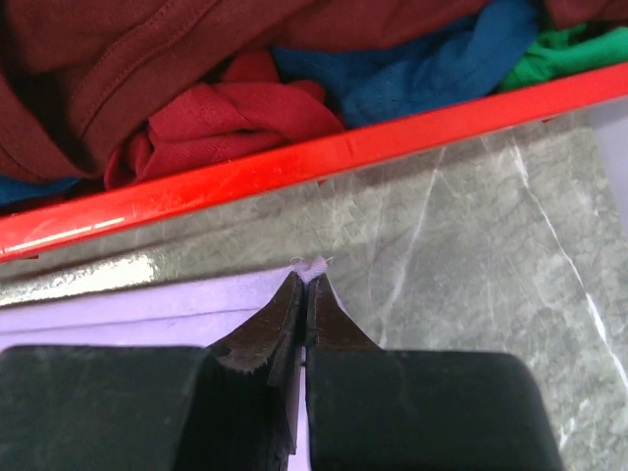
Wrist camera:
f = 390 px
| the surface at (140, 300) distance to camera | 7.8 in |
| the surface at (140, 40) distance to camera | 4.9 in |
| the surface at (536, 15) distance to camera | 6.7 in |
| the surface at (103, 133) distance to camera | 5.7 in |
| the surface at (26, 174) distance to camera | 5.7 in |
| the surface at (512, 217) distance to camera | 9.4 in |
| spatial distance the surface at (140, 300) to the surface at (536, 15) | 9.2 in |
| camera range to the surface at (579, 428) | 9.4 in |
